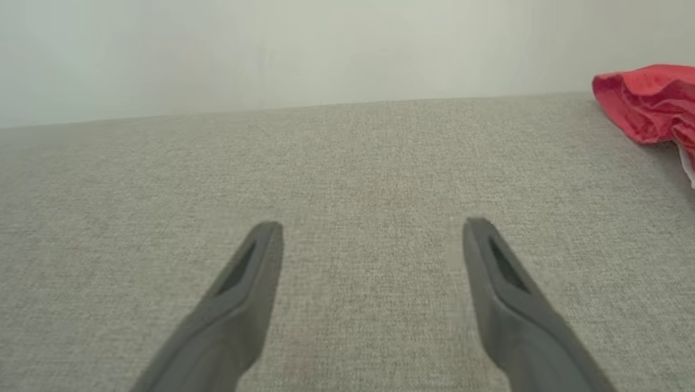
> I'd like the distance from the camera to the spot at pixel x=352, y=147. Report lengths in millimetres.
275
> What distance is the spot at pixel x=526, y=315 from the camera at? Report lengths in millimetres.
78
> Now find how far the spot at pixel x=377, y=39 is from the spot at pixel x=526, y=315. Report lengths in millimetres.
446
